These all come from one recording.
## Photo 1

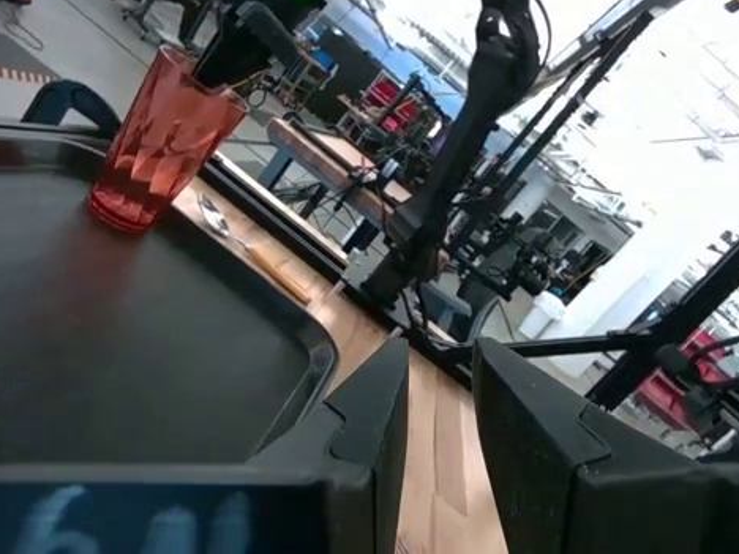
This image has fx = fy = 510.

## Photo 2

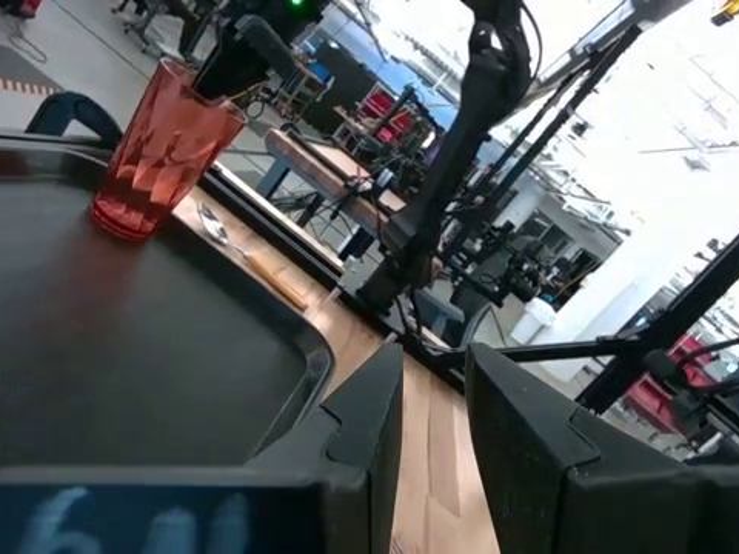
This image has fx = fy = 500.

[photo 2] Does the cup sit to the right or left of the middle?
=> left
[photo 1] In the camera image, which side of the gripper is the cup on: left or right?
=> left
